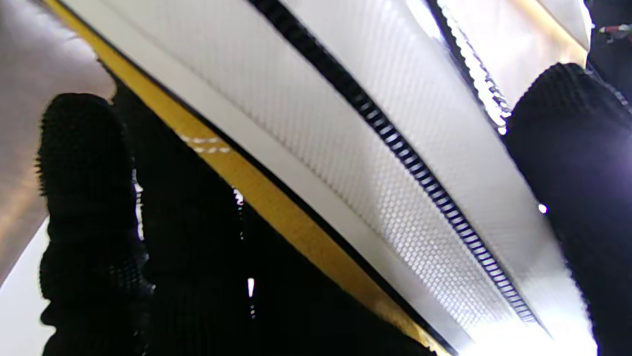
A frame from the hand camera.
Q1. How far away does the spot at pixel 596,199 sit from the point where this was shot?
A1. 7.4 centimetres.

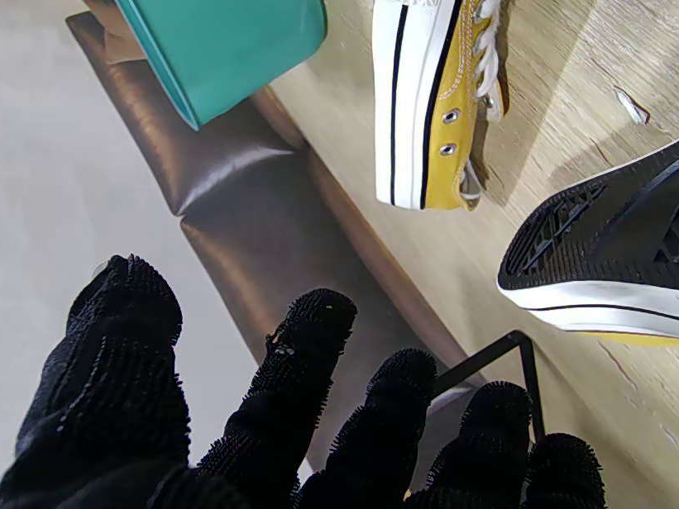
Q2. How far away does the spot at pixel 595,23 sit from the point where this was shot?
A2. 19.2 centimetres.

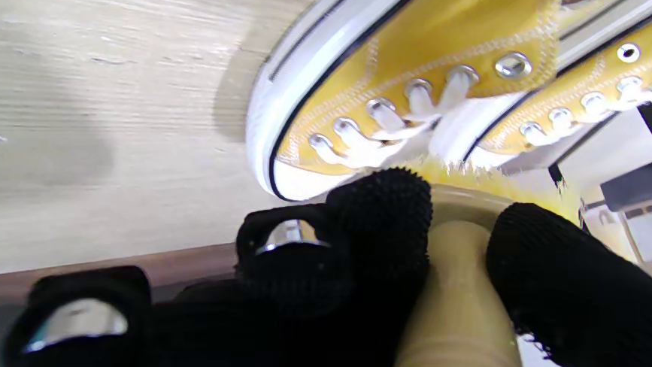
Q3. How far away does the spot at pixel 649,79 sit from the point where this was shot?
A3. 24.0 centimetres.

